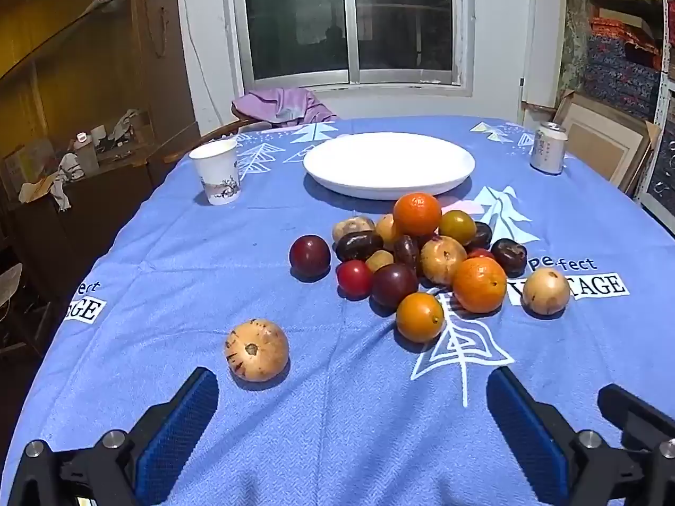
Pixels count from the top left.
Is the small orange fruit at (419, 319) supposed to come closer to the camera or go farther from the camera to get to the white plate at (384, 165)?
Farther.
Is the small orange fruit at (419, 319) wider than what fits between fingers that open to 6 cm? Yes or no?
No.
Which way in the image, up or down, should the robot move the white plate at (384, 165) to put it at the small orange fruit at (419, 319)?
Down.
